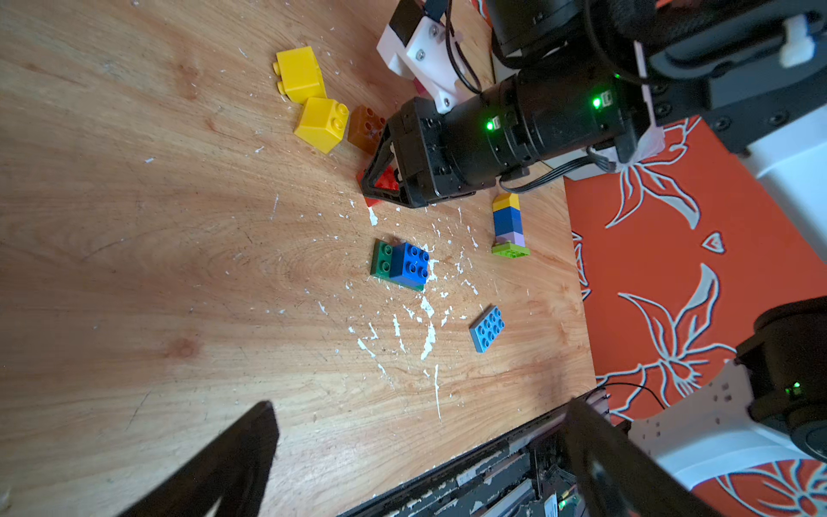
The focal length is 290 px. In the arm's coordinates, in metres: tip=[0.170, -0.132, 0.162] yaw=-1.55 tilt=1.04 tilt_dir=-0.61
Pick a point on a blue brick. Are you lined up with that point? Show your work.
Blue brick: pixel (409, 261)
Where the gripper would land if lowered straight down: (260, 379)
Error right in the picture ~ 0.117 m
Error up in the picture ~ 0.096 m
Picture right, in the arm's axes = (cos(yaw), sin(yaw)) = (cos(-1.55), sin(-1.55)) = (0.021, -1.000)
Picture up, in the arm's axes = (-sin(yaw), cos(yaw)) = (1.000, 0.021)
Move = error right * picture right + error up * picture up = 0.117 * (0.021, -1.000) + 0.096 * (1.000, 0.021) = (0.098, -0.115) m
Target = tip + move = (0.170, -0.132) + (0.098, -0.115) = (0.268, -0.247) m
Length of the move = sqrt(0.098**2 + (-0.115)**2) = 0.151 m
Lined up (within 0.02 m)? 0.151 >= 0.02, so no
